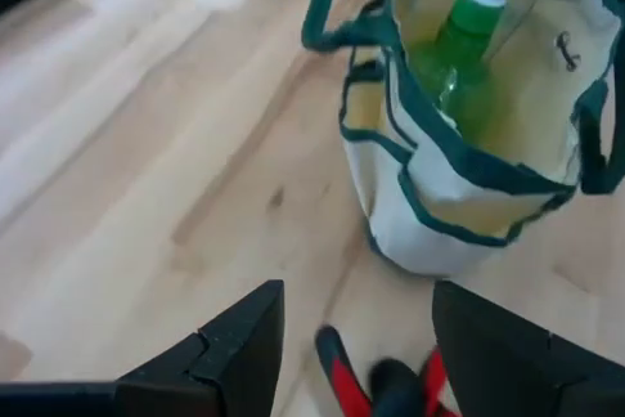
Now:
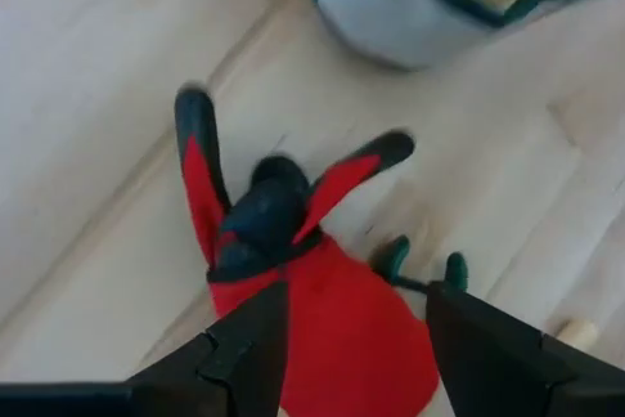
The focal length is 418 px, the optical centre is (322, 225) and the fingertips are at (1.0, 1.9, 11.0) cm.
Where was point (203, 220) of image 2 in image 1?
out of view
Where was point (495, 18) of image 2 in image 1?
[502, 243]
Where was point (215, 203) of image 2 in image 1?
[365, 398]
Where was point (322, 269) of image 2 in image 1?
out of view
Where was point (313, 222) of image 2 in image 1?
[434, 400]
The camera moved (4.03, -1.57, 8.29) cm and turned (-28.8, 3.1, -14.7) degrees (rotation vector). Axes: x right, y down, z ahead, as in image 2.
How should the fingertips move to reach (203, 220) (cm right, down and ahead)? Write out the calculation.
In image 1: out of view, so can't triangulate
Depth by eye: about 16.0 cm
Right of the camera = (x - centre x) * depth / focal length = (203 - 322) * 16.0 / 418 = -4.6 cm
Down from the camera = (y - centre y) * depth / focal length = (220 - 225) * 16.0 / 418 = -0.2 cm
From the fingertips = (right, down, depth) - fingertips = (-4.6, -0.2, 16.0) - (1.0, 1.9, 11.0) = (-5.6, -2.1, 5.0) cm
Would the fingertips close on that exact spot? no
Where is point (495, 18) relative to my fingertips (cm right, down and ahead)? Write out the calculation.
In image 1: (502, 243)
Lens distortion: small
Without the rotation = (502, 243) rotated by (28.8, -3.1, 14.7) degrees = (506, 71)
Disparity in y = 71 - 18 = 53 px
Pixels from centre = 71 - 225 = -154 px
Depth = (focal length * move down - pixels from centre * move ahead) / disparity = (418 * (-1.57) - (-154) * 8.29) / 53 = (-656.26 - (-1276.66)) / 53 = 620.4 / 53 = 11.7 cm
Right of the camera = (x - centre x) * depth / focal length = (495 - 322) * 11.7 / 418 = 4.8 cm
Down from the camera = (y - centre y) * depth / focal length = (18 - 225) * 11.7 / 418 = -5.8 cm
From the fingertips = (right, down, depth) - fingertips = (4.8, -5.8, 11.7) - (1.0, 1.9, 11.0) = (3.8, -7.7, 0.7) cm
Would the fingertips close on that exact spot? no
